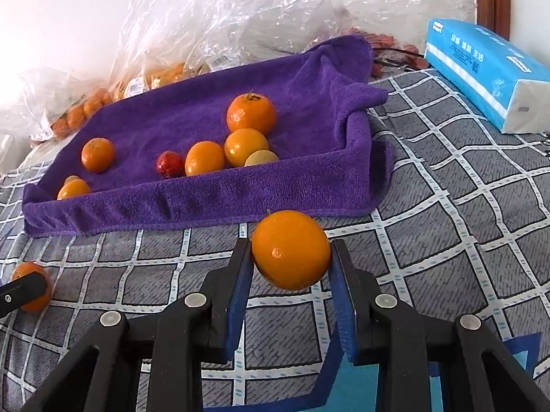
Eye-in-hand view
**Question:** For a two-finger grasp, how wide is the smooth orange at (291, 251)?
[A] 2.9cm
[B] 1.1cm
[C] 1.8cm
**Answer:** [A] 2.9cm

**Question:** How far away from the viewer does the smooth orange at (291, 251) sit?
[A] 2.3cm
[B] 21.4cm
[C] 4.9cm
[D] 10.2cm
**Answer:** [D] 10.2cm

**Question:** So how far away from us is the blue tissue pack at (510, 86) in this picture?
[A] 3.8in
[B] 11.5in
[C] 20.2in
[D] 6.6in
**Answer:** [D] 6.6in

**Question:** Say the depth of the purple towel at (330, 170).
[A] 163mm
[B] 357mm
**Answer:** [A] 163mm

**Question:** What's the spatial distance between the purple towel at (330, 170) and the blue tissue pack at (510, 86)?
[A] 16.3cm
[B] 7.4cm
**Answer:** [A] 16.3cm

